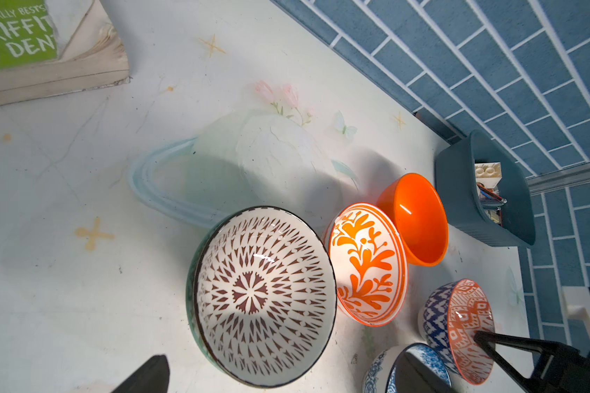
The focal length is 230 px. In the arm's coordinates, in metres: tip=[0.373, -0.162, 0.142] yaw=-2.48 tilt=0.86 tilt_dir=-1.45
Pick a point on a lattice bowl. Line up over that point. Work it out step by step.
Lattice bowl: pixel (261, 300)
Where the gripper would land: (217, 325)
Gap right in the picture ≈ 0.042 m
Gap up in the picture ≈ 0.014 m
Picture right, in the arm's axes = (cos(yaw), sin(yaw)) = (cos(-2.48), sin(-2.48)) = (-0.789, -0.614)
Picture up, in the arm's axes = (-sin(yaw), cos(yaw)) = (0.614, -0.789)
Move = gap right × picture right + gap up × picture up = 0.042 × (-0.789, -0.614) + 0.014 × (0.614, -0.789) = (-0.025, -0.037) m
New position = tip + move = (0.373, -0.162) + (-0.025, -0.037) = (0.348, -0.199) m
Length of the move = √((-0.025)² + (-0.037)²) = 0.045 m
Lined up to begin with (within 0.02 m)? 0.045 ≥ 0.02, so no
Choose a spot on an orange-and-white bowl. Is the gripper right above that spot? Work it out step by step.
Orange-and-white bowl: pixel (361, 238)
Where the gripper would land: (217, 325)
Gap right in the picture ≈ 0.167 m
Gap up in the picture ≈ 0.076 m
Picture right, in the arm's axes = (cos(yaw), sin(yaw)) = (cos(-2.48), sin(-2.48)) = (-0.789, -0.614)
Picture up, in the arm's axes = (-sin(yaw), cos(yaw)) = (0.614, -0.789)
Move = gap right × picture right + gap up × picture up = 0.167 × (-0.789, -0.614) + 0.076 × (0.614, -0.789) = (-0.085, -0.163) m
New position = tip + move = (0.373, -0.162) + (-0.085, -0.163) = (0.288, -0.325) m
Length of the move = √((-0.085)² + (-0.163)²) = 0.184 m
Lined up (within 0.02 m)? 0.184 ≥ 0.02, so no
